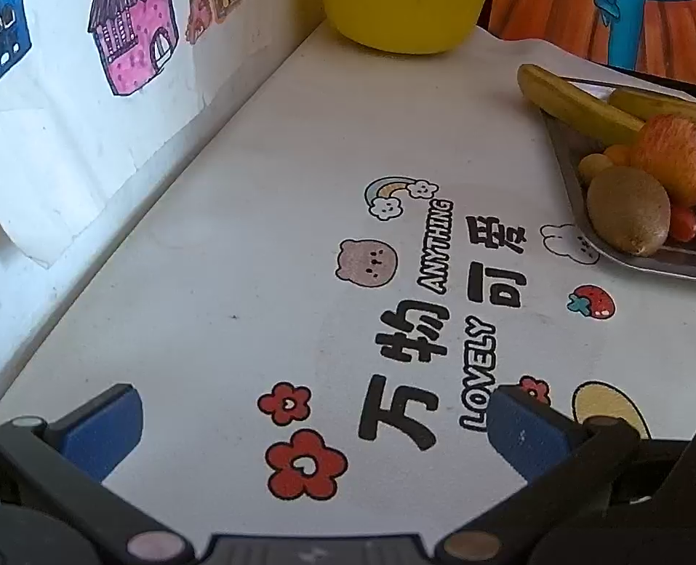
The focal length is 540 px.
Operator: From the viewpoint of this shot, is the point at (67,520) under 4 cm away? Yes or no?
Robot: no
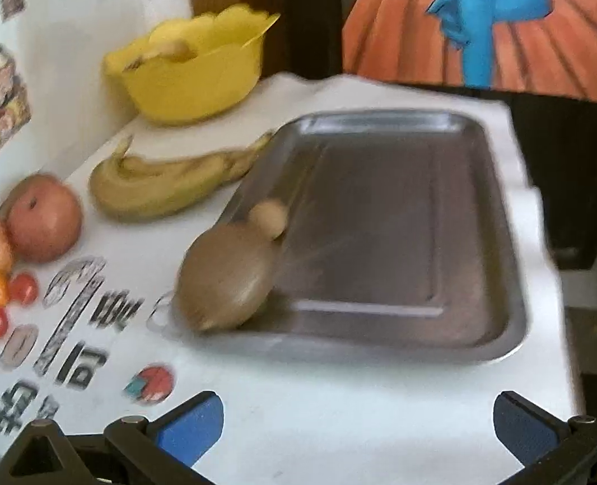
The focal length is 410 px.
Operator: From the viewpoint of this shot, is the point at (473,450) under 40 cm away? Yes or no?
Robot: yes
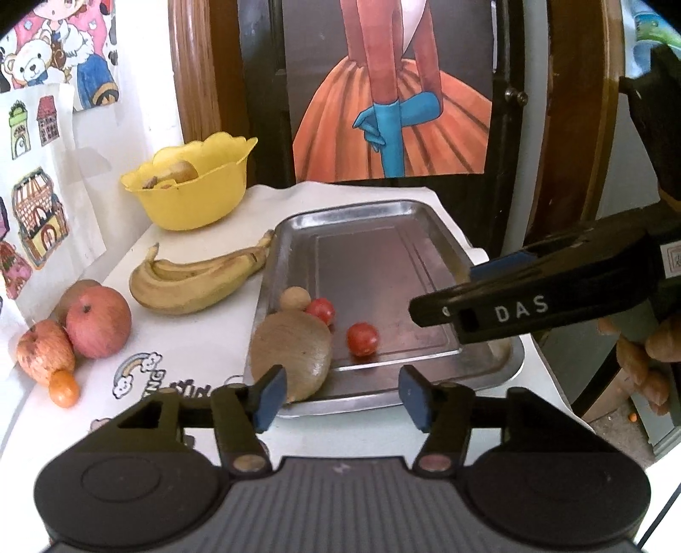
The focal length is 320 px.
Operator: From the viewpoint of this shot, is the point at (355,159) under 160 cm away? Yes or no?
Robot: yes
